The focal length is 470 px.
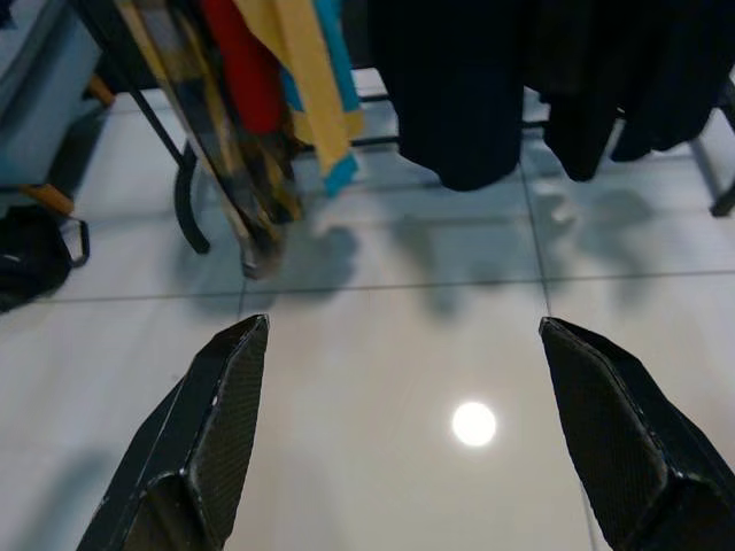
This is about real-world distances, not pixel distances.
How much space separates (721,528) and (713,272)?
1008mm

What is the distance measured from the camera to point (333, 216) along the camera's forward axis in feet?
3.427

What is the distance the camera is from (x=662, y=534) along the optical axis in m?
0.072

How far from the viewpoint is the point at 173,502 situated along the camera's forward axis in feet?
0.216

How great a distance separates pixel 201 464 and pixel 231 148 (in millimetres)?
643

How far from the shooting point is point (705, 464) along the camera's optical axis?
64 mm

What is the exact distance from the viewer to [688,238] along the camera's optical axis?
910 millimetres

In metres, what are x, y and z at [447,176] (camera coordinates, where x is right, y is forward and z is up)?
(0.132, 0.766, 0.150)

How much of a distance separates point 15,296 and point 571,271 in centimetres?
115.8

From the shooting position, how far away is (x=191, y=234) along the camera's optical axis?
96.6 centimetres

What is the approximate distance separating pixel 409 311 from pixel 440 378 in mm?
142

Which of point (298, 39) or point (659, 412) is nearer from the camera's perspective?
point (659, 412)

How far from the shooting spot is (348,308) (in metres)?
0.918

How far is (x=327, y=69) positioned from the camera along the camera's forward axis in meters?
0.534

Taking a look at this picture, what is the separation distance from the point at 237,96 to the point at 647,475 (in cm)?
60.6

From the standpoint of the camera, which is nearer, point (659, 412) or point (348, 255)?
point (659, 412)

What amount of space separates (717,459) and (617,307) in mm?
904

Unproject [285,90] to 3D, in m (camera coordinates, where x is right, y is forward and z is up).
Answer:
(-0.108, 0.607, 0.232)

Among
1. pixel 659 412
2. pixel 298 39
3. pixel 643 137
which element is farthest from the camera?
pixel 643 137

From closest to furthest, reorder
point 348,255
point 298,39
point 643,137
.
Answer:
point 298,39
point 643,137
point 348,255

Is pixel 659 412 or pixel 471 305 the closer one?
pixel 659 412

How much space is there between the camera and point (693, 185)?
0.978 m

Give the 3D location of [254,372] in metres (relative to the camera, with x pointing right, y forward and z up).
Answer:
(-0.024, 0.098, -0.023)
